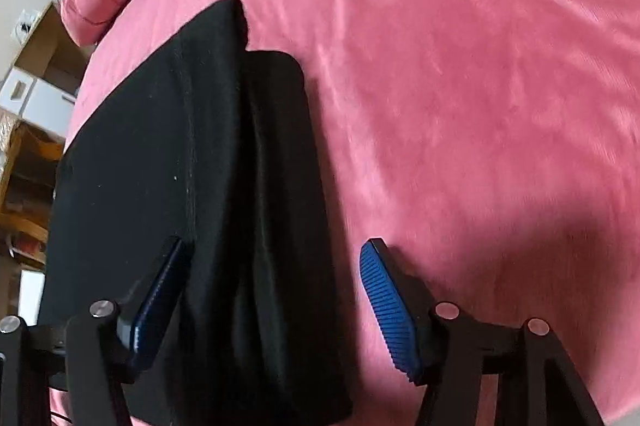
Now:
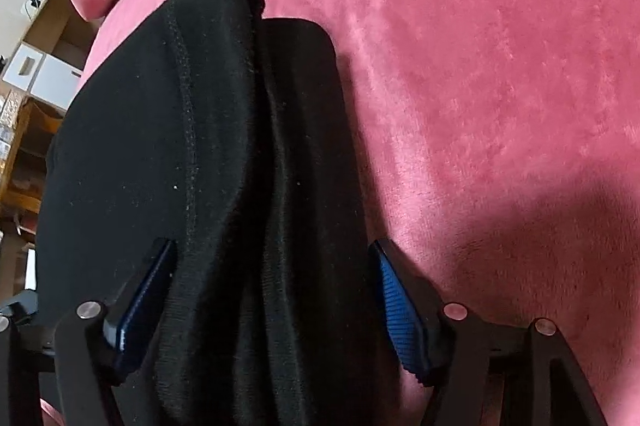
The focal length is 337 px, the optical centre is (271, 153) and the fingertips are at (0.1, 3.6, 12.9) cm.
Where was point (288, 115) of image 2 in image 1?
[266, 128]
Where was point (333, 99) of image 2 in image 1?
[302, 115]
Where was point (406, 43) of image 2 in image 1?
[361, 65]
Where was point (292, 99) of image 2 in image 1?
[269, 116]
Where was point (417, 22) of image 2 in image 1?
[370, 48]
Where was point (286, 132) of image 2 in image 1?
[266, 141]
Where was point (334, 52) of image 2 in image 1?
[304, 78]
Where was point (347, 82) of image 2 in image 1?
[315, 100]
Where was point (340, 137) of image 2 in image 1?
[309, 144]
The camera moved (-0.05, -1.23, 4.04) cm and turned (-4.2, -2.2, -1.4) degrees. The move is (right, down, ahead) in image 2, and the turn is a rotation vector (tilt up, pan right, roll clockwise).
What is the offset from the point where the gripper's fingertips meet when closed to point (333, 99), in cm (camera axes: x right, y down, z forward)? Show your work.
Match in image 1: (302, 115)
Lens distortion: small
Without the rotation = (302, 115) rotated by (4.2, 2.2, 1.4) degrees = (317, 90)
Disparity in x = 317 - 333 = -16 px
Pixels from centre = 317 - 271 = 46 px
Depth = (focal length * move right - pixels from centre * move ahead) / disparity = (337 * (-0.05) - 46 * 4.04) / (-16) = (-16.85 - 185.84) / (-16) = -202.69 / (-16) = 12.7 cm
Right of the camera = (x - centre x) * depth / focal length = (333 - 271) * 12.7 / 337 = 2.3 cm
Down from the camera = (y - centre y) * depth / focal length = (99 - 153) * 12.7 / 337 = -2.0 cm
Offset = (right, down, depth) - fingertips = (2.3, -2.0, 12.7) - (0.1, 3.6, 12.9) = (2.2, -5.6, -0.2) cm
Between the fingers? no
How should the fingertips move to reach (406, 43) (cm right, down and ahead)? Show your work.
Match in image 1: (361, 65)
Lens distortion: too large to triangulate
Depth by eye ~ 12.8 cm
Right of the camera ~ 5.7 cm
Down from the camera ~ -4.6 cm
Offset = (right, down, depth) - fingertips = (5.7, -4.6, 12.8) - (0.1, 3.6, 12.9) = (5.6, -8.2, -0.1) cm
Between the fingers? no
